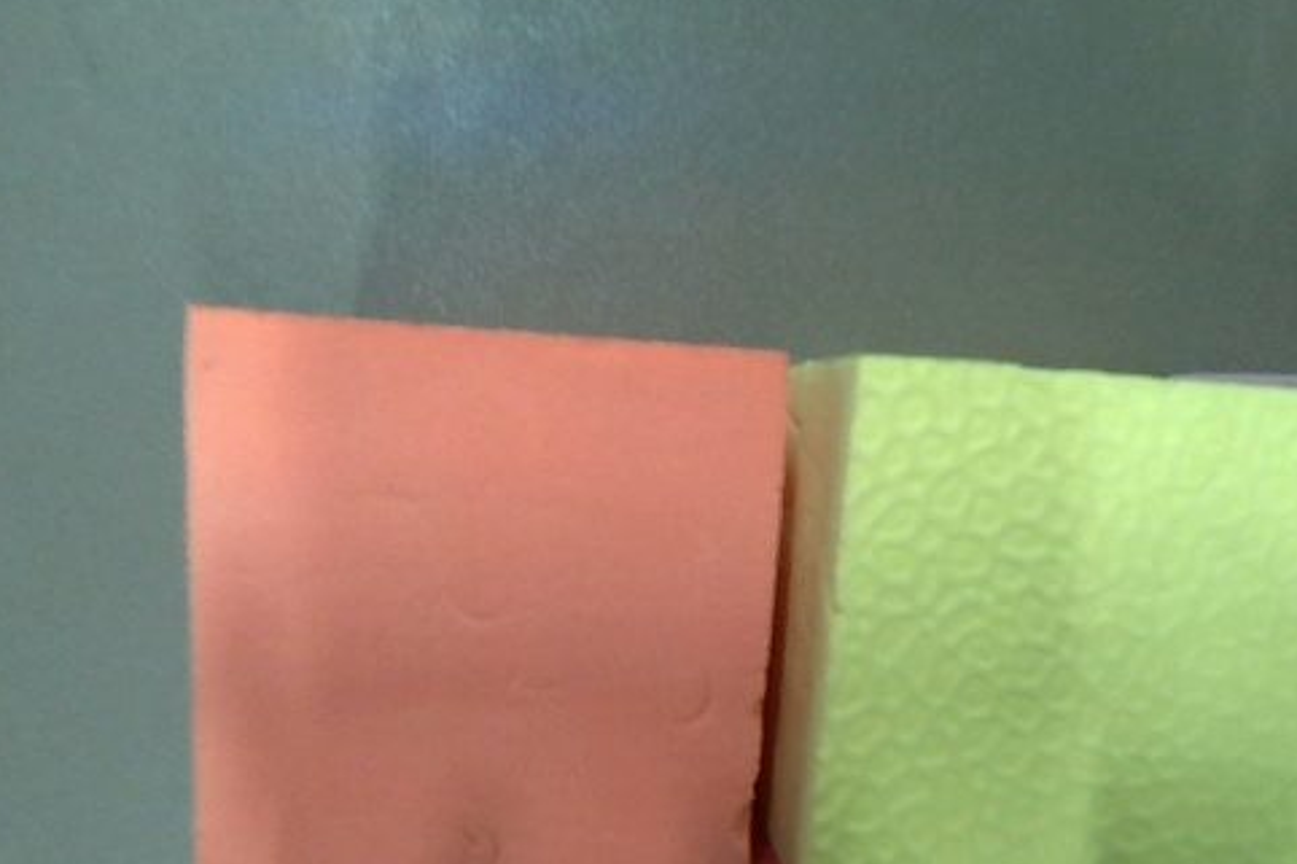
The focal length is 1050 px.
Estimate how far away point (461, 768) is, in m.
0.101
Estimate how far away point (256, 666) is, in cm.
9.8
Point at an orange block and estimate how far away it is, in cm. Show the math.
Location: (485, 550)
Opposite edges: (192, 602), (767, 638)
Size in the image = √((767 - 192)² + (638 - 602)²) = 576 px
Real size ≈ 5.4 cm
Distance from the camera = focal length × real size / size in the image = 1050 × 5.4 / 576 = 9.8 cm
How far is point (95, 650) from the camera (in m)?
0.165
